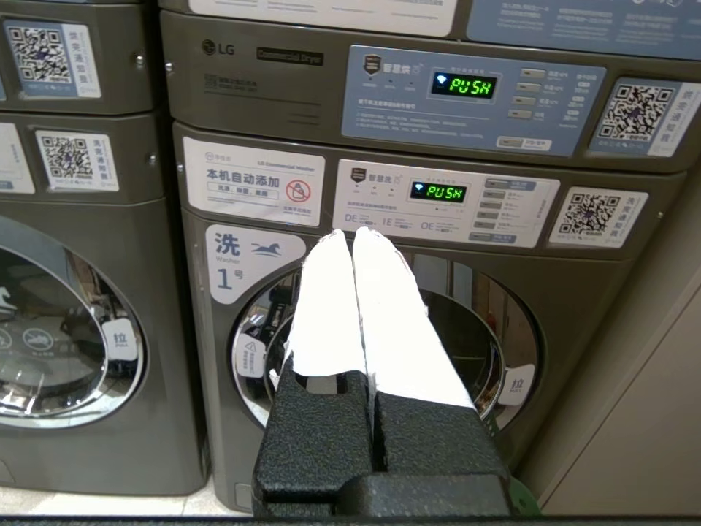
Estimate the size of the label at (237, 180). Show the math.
Real size ~ 19.0 cm
Endpoints: (185, 173), (321, 192)
Apparent size = sqrt((321 - 185)**2 + (192 - 173)**2) = 137 px
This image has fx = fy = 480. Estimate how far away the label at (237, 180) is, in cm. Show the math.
Depth = focal length * real size / apparent size = 480 * 19.0 / 137 = 66.6 cm
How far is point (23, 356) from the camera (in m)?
0.916
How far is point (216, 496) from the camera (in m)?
1.203
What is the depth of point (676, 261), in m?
0.699
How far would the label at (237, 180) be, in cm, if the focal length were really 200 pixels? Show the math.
Depth = focal length * real size / apparent size = 200 * 19.0 / 137 = 27.7 cm
